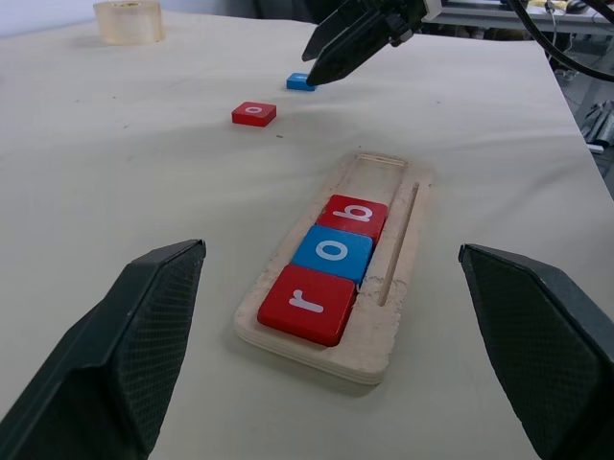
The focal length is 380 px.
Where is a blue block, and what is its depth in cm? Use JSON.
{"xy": [331, 251], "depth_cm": 16.0}
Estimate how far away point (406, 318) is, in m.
0.145
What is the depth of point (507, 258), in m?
0.082
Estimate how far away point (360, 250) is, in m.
0.161
